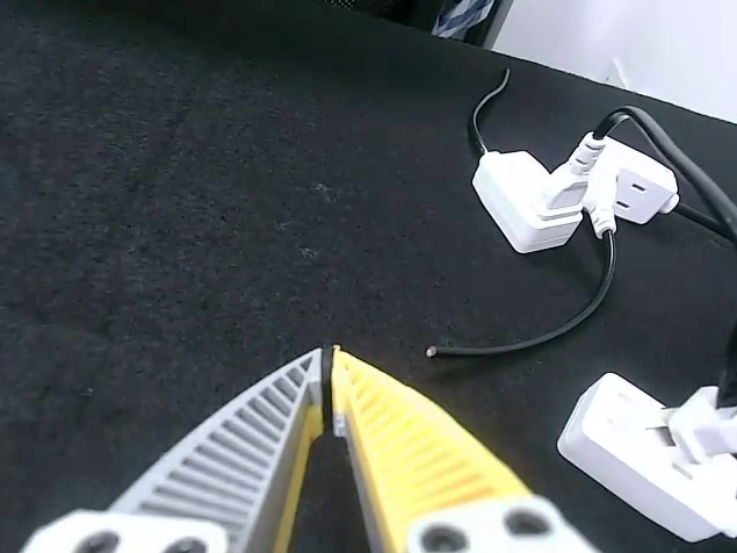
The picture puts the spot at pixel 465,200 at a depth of 25.2 centimetres.
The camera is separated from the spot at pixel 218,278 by 18.7 centimetres.
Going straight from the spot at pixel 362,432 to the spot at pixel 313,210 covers 13.0 centimetres.
